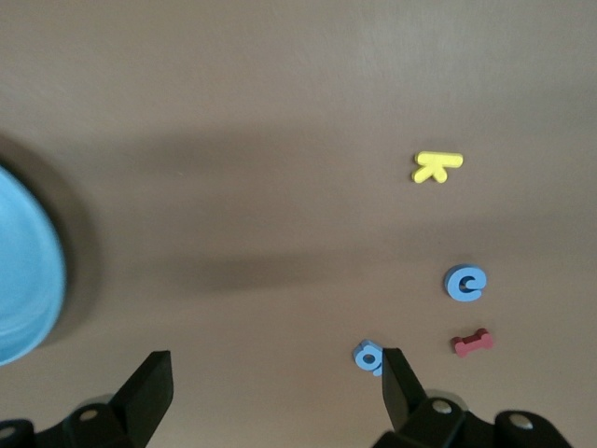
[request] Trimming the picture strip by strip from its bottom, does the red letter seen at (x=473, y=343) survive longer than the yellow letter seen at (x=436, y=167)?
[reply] no
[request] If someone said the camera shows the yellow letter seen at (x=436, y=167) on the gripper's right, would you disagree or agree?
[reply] agree
